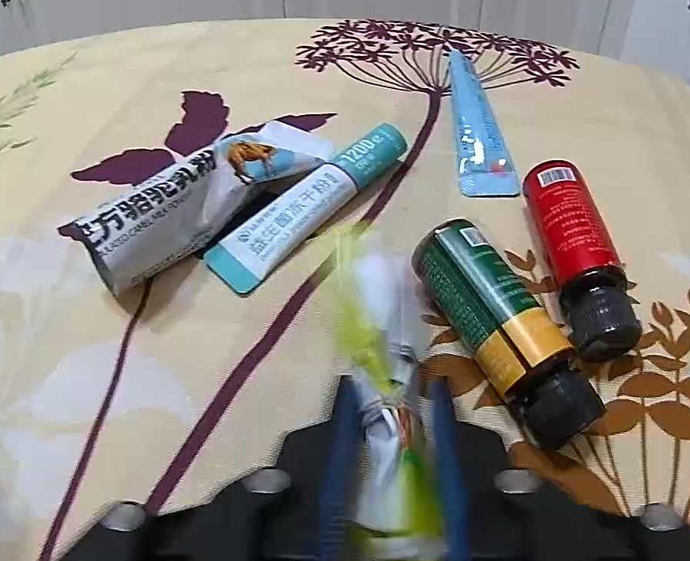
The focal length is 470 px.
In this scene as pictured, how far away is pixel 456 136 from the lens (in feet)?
0.628

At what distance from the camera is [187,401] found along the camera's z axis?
0.133 meters

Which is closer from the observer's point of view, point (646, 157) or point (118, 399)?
point (118, 399)

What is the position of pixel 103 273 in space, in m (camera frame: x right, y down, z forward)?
(-0.079, -0.002, 0.139)

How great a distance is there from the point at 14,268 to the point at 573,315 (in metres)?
0.219

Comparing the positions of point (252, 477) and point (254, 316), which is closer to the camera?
point (252, 477)

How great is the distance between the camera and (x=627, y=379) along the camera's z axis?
122 millimetres

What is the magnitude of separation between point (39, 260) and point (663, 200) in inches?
10.67

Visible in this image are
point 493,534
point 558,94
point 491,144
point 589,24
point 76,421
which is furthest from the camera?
point 589,24

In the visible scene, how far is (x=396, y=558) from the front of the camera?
9.2cm

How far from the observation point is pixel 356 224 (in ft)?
0.561

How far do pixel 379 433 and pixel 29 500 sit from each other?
11.5 centimetres

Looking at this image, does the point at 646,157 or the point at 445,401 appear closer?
the point at 445,401

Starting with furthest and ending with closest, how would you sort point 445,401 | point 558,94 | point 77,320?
point 558,94
point 77,320
point 445,401

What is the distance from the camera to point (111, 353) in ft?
0.475

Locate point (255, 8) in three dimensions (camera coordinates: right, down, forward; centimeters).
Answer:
(-22.0, -62.0, 94.7)

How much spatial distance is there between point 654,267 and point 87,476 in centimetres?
20.3

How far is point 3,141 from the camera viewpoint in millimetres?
249

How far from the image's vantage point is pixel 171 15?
3.162ft

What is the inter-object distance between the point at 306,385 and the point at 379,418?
33mm

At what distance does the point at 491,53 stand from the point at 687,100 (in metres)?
0.130

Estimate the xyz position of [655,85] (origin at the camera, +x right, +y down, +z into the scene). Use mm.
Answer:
(192, -124, 231)

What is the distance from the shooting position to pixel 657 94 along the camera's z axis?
22.4 cm
